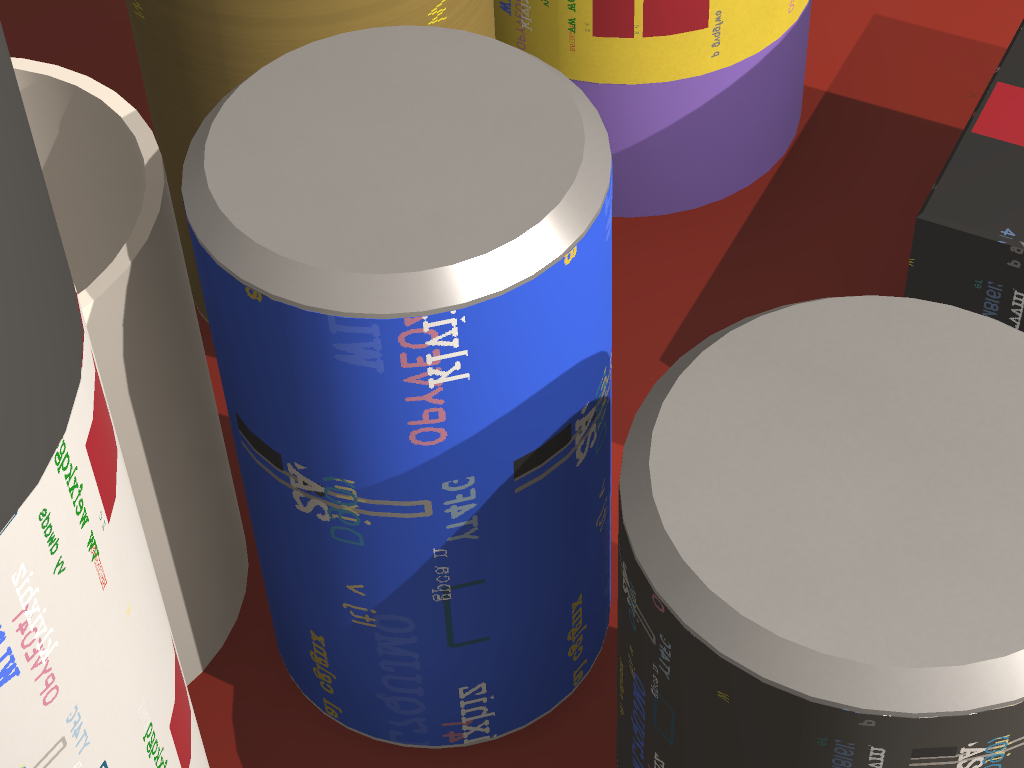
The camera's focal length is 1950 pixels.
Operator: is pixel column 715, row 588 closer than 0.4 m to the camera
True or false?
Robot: True.
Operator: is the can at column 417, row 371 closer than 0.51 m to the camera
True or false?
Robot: True.
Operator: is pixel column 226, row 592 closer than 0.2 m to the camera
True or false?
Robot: False.
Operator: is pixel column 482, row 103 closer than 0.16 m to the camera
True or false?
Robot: False.
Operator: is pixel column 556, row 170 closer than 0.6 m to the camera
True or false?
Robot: True.
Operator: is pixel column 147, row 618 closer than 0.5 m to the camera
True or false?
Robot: True.
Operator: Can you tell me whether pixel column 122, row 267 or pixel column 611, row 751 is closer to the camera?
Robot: Pixel column 122, row 267.
